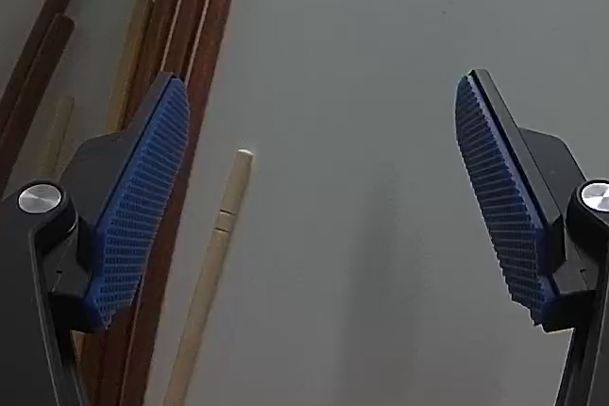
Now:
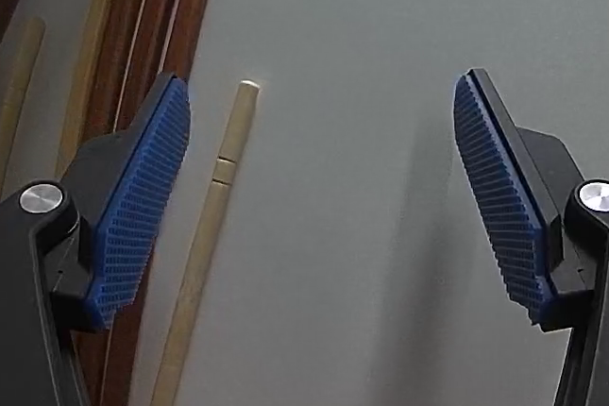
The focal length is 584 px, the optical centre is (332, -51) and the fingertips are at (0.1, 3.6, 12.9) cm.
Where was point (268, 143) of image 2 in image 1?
[263, 204]
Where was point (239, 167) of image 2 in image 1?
[237, 219]
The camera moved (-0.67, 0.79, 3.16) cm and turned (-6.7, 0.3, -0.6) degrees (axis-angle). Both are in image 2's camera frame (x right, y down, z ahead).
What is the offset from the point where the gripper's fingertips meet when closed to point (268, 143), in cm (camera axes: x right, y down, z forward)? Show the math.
Match in image 1: (263, 204)
Lens distortion: too large to triangulate
Depth ~ 13.1 cm
Right of the camera ~ -1.5 cm
Down from the camera ~ 4.6 cm
From the fingertips = (right, down, depth) - fingertips = (-1.5, 4.6, 13.1) - (0.1, 3.6, 12.9) = (-1.6, 1.0, 0.2) cm
Between the fingers? yes
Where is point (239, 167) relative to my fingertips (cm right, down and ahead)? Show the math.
Match in image 1: (237, 219)
Lens distortion: too large to triangulate
Depth ~ 12.9 cm
Right of the camera ~ -2.2 cm
Down from the camera ~ 5.1 cm
From the fingertips = (right, down, depth) - fingertips = (-2.2, 5.1, 12.9) - (0.1, 3.6, 12.9) = (-2.3, 1.5, 0.0) cm
Between the fingers? maybe
